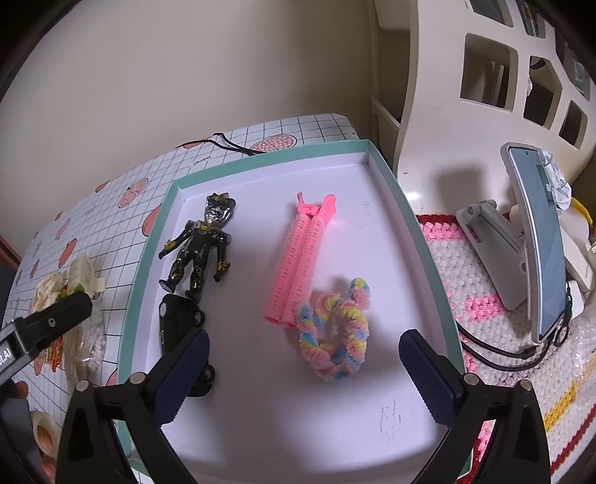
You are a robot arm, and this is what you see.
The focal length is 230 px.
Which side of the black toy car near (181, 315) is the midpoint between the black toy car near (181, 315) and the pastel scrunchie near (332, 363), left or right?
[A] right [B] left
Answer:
A
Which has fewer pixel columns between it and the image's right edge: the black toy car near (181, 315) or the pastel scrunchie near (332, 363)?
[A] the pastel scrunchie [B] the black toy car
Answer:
A
